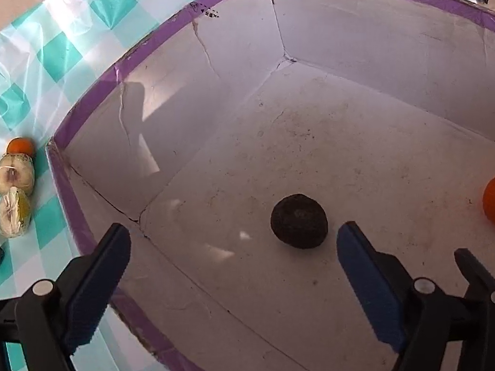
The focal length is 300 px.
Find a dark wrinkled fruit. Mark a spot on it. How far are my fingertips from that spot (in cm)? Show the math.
Where the fingertips would meet: pixel (233, 225), depth ≈ 13.1 cm
Dark wrinkled fruit: pixel (298, 217), depth ≈ 18.9 cm
Ahead = object depth − fingertip depth = 18.9 − 13.1 = 5.8 cm
Right of the fingertips ≈ 4.3 cm
Down from the fingertips ≈ 1.1 cm
Distance = √(ahead² + right² + down²) = √(5.8² + 4.3² + 1.1²) = 7.3 cm
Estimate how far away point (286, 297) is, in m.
0.181
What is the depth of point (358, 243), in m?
0.092
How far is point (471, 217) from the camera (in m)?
0.167
